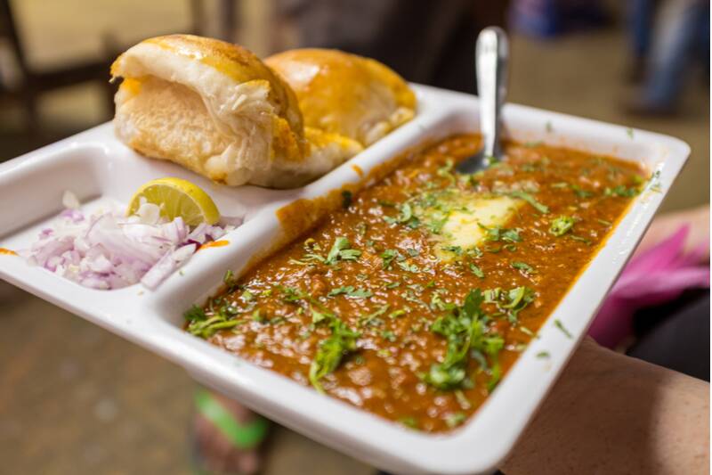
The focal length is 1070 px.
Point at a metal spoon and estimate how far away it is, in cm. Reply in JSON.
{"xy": [489, 96], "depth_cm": 49.2}
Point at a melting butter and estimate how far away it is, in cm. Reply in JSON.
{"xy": [473, 222], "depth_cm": 41.5}
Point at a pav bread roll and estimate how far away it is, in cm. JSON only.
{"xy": [218, 113], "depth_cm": 39.4}
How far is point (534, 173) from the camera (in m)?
0.455
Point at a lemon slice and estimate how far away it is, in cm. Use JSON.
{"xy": [177, 200], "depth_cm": 39.3}
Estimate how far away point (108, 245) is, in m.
0.371
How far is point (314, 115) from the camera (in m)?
0.461
